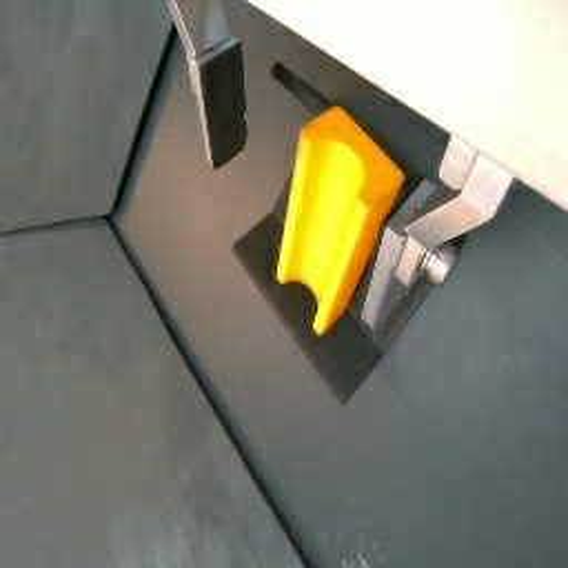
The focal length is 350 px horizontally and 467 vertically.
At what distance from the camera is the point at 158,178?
357mm

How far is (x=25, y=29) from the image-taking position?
31.6 centimetres

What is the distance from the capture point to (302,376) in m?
0.28

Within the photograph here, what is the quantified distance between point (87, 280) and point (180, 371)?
0.14 meters

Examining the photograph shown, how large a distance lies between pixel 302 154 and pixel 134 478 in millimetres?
264

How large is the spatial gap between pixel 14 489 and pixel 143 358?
134mm

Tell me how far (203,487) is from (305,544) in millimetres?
96

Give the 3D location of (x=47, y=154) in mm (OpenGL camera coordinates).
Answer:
(-243, 103, -362)

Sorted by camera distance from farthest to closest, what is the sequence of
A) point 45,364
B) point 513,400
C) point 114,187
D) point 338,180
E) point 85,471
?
point 114,187 → point 45,364 → point 85,471 → point 513,400 → point 338,180

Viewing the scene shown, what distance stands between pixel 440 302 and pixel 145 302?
0.28 metres

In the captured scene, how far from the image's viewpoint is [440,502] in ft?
0.76

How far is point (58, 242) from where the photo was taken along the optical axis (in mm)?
392

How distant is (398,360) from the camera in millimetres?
241

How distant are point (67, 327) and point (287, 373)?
9.33 inches

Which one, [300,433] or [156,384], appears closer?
[300,433]

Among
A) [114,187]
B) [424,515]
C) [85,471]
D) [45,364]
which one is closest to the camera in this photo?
[424,515]

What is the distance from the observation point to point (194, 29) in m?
0.13

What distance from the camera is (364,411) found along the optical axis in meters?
0.26

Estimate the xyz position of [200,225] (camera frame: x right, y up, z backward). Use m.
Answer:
(-0.073, 0.042, -0.330)

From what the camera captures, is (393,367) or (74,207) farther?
(74,207)

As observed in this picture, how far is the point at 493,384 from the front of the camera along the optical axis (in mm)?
211

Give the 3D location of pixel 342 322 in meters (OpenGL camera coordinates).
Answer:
(0.046, -0.021, -0.246)

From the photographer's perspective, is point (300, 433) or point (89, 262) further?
point (89, 262)
